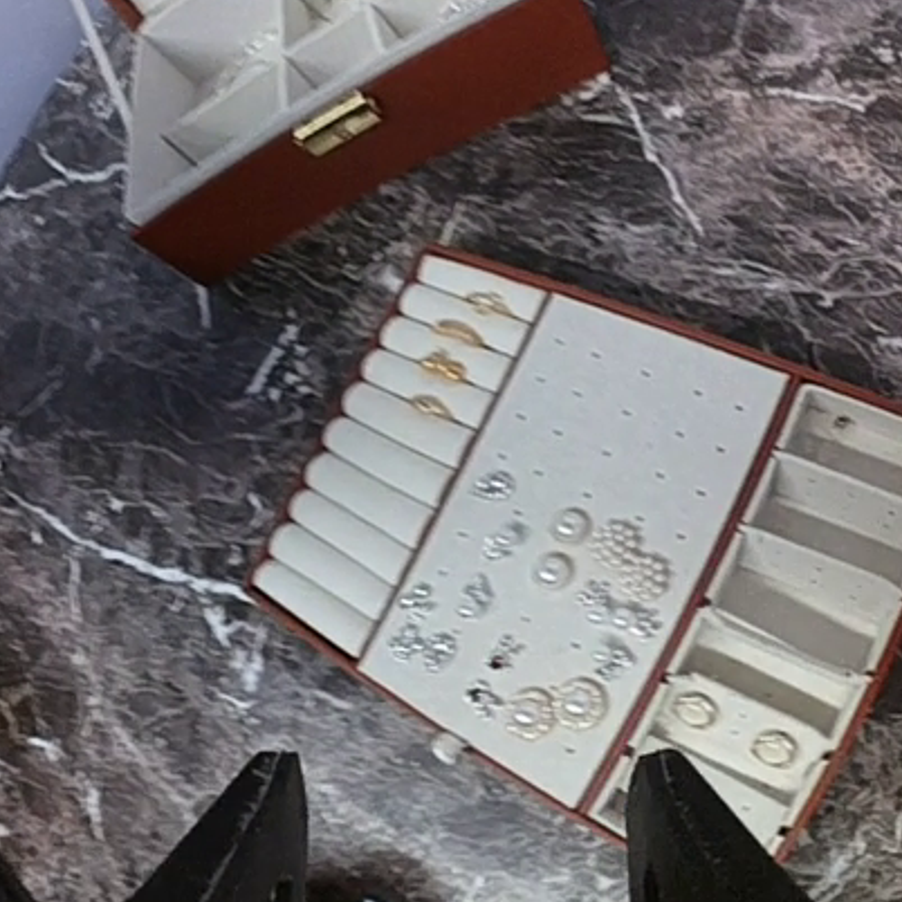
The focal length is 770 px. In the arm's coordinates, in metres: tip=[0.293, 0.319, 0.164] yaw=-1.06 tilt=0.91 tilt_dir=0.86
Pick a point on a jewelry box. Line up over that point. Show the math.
Jewelry box: pixel (602, 532)
Spot straight below the gripper: (663, 728)
Gap right in the image ≈ -0.011 m
Gap up in the image ≈ 0.061 m
Image right, in the arm's axes = (cos(yaw), sin(yaw)) = (cos(-1.06), sin(-1.06)) = (0.489, -0.872)
Image up, in the arm's axes = (-sin(yaw), cos(yaw)) = (0.872, 0.489)
Move = gap right × image right + gap up × image up = -0.011 × (0.489, -0.872) + 0.061 × (0.872, 0.489) = (0.048, 0.039) m
Goal = tip + move = (0.293, 0.319) + (0.048, 0.039) = (0.341, 0.358) m
Distance to move = √(0.048² + 0.039²) = 0.062 m
Lined up before the move (within 0.02 m)? 0.062 ≥ 0.02, so no
